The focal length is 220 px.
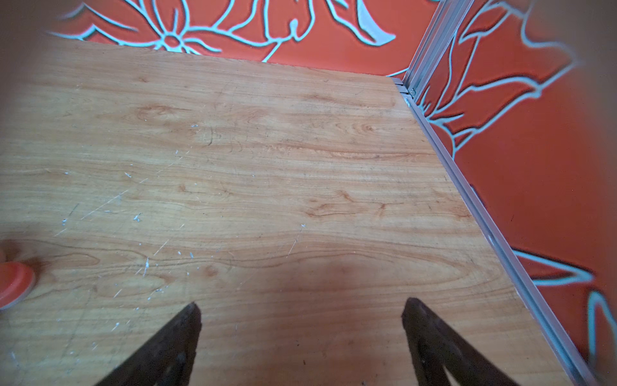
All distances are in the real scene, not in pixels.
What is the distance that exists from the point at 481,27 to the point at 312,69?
260mm

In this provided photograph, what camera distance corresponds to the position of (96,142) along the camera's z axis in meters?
0.22

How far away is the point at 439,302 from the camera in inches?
6.98

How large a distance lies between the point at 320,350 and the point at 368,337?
0.04m

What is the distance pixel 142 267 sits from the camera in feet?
0.53

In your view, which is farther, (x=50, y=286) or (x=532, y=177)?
(x=532, y=177)

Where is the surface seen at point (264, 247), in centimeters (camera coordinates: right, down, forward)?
(-3.2, 4.7, 18.4)

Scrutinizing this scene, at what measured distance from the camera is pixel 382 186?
0.24 m

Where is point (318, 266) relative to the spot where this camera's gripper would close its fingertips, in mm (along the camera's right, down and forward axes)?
(13, 10, 86)

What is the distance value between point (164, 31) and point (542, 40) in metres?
0.54

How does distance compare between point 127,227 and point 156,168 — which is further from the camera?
point 156,168

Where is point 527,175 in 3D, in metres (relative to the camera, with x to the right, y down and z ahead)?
(0.276, -0.015, 0.265)

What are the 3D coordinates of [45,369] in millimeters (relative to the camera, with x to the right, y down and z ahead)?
(-147, 97, 124)

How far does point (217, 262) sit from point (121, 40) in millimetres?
431

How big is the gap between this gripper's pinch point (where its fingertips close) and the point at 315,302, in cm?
7.6

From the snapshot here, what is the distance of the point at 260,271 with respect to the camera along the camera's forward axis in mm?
172

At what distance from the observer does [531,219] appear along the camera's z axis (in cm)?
26.0

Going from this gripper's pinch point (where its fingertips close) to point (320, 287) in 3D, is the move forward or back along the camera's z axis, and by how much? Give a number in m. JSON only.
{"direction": "forward", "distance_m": 0.077}

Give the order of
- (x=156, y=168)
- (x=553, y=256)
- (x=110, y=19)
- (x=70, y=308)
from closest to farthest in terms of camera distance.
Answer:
(x=70, y=308) < (x=156, y=168) < (x=553, y=256) < (x=110, y=19)

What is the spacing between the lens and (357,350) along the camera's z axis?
15.0 centimetres

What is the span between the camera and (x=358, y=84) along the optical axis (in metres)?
0.38

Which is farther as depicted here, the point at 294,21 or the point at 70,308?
the point at 294,21

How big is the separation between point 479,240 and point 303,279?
0.612 feet

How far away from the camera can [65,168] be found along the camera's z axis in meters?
0.20

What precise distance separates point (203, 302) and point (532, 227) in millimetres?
363

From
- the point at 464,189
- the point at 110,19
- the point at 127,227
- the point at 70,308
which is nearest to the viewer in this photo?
the point at 70,308

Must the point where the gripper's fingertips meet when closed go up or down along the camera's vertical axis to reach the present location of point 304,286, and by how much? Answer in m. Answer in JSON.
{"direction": "down", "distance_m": 0.021}
